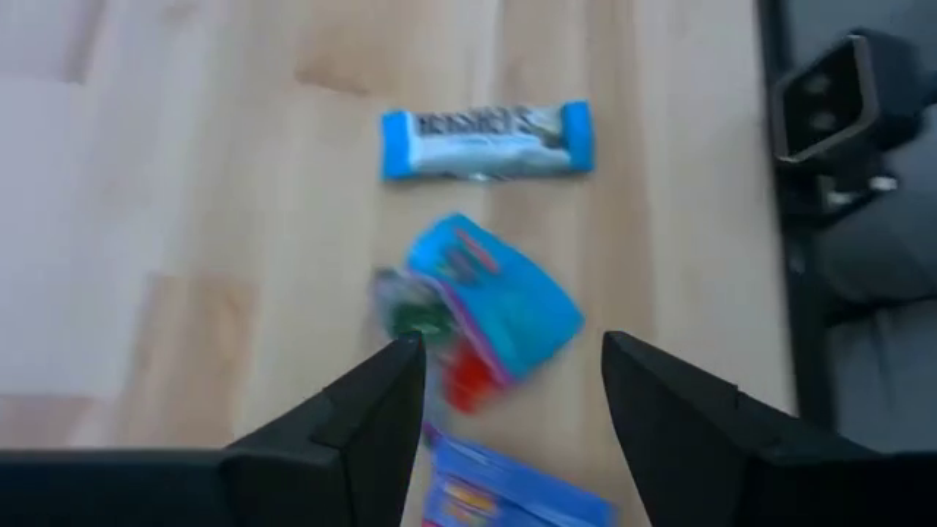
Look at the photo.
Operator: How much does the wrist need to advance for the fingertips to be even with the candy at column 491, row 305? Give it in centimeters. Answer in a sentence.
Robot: Ignoring sideways offset, the candy at column 491, row 305 is ahead of the fingertips along the tool axis by 7.4 cm.
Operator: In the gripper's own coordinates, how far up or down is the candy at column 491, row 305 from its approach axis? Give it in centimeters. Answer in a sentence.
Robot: The up/down move of the end effector in its own frame that lines it up with the candy at column 491, row 305 is 2.2 cm down.
